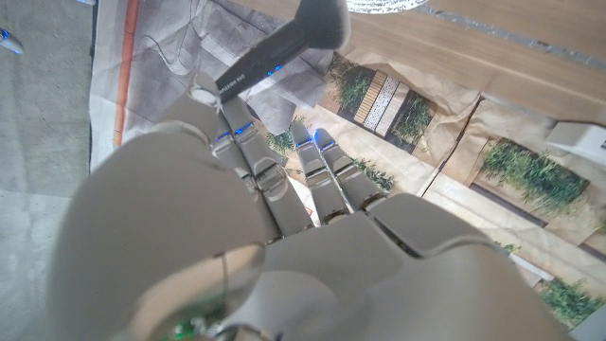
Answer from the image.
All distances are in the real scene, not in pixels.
the point at (172, 91) / the point at (485, 124) distance ... 33.5 inches
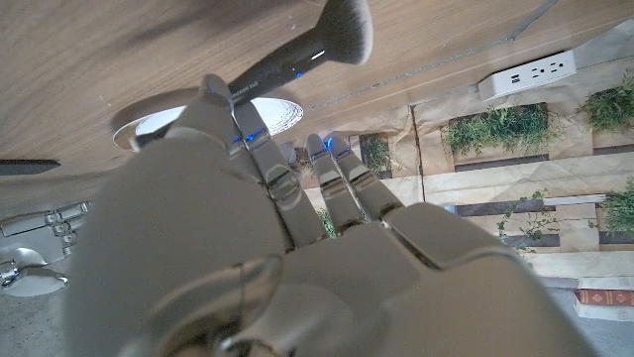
the point at (405, 62) / the point at (78, 17) distance ... 12.5 inches
